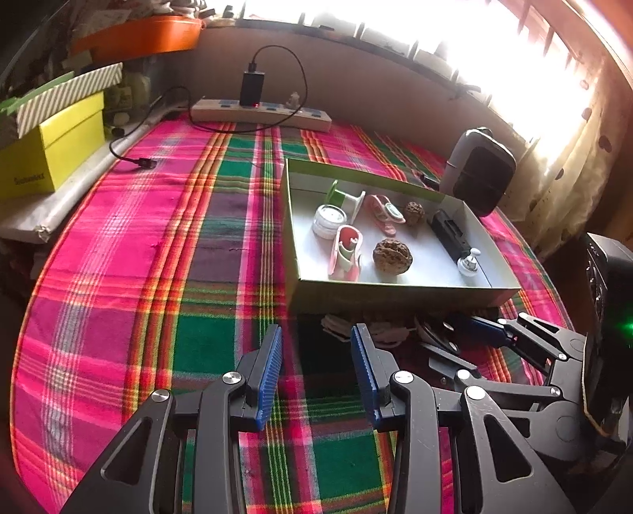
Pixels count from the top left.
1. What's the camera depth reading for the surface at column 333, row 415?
about 11.9cm
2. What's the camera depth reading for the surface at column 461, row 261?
about 22.7cm
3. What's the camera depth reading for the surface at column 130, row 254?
about 14.6cm
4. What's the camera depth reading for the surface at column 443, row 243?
about 25.2cm
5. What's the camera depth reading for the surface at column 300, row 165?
about 22.1cm
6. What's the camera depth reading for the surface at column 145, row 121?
about 30.6cm
